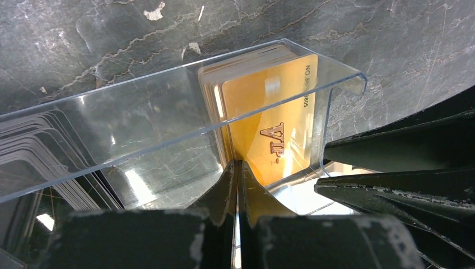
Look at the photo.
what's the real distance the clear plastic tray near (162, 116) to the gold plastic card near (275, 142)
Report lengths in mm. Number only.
70
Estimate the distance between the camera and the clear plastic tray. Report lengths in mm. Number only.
147
